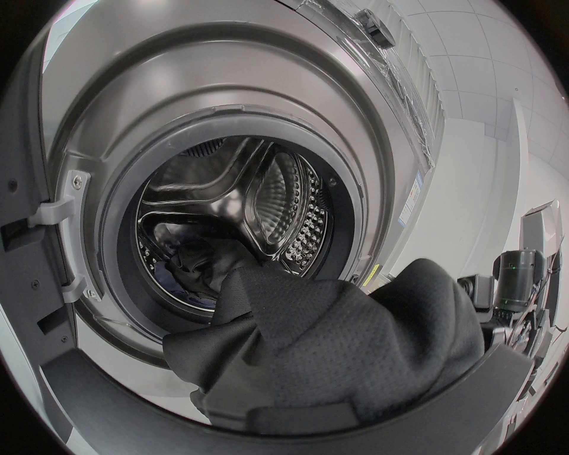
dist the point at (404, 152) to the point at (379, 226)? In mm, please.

126 millimeters

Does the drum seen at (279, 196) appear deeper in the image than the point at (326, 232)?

yes

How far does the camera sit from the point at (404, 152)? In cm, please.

18.2 centimeters

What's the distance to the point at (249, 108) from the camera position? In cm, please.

9.1 centimeters

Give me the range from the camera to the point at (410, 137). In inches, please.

7.0 inches

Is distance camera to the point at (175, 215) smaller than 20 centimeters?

no

